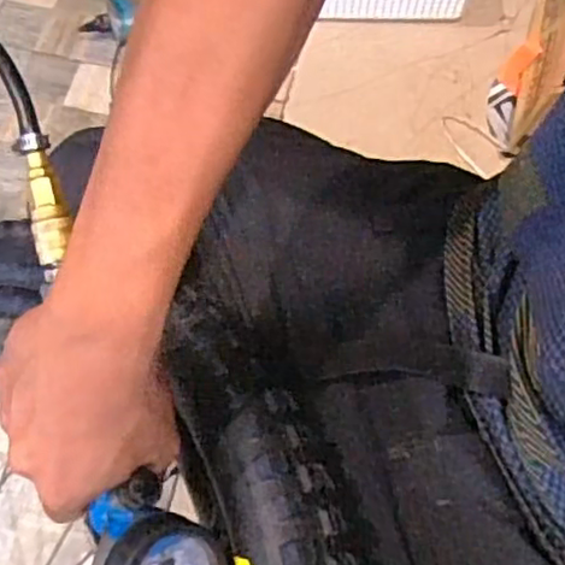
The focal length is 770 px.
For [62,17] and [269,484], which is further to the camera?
[62,17]

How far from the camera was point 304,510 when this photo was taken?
0.416 metres

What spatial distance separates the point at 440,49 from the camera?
0.958 m

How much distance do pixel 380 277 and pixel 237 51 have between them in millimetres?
234

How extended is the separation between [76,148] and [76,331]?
0.961 feet

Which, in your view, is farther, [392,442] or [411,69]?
[411,69]

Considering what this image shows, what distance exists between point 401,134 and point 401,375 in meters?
0.512

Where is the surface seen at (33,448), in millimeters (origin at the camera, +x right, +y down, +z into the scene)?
(-125, 82, 392)

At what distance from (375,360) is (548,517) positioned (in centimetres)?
12.5

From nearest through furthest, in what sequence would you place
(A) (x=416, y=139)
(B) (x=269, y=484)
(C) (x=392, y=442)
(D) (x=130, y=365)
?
(D) (x=130, y=365)
(B) (x=269, y=484)
(C) (x=392, y=442)
(A) (x=416, y=139)

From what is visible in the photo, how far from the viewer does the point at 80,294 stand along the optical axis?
0.354 metres

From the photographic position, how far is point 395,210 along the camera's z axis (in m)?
0.539

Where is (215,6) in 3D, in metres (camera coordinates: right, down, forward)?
(-0.027, -0.112, 0.304)

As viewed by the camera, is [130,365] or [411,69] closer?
[130,365]

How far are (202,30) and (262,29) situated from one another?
2.5 cm

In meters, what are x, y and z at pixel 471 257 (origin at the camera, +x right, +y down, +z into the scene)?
(0.120, -0.017, 0.499)

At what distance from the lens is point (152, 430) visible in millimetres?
391

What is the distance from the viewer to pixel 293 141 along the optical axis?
0.581 metres

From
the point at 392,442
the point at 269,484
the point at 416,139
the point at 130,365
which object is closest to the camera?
the point at 130,365

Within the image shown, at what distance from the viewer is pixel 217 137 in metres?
0.334

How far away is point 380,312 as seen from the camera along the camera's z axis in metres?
0.504

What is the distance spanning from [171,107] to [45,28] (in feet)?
2.406

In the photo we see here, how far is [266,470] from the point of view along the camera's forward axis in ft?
1.397
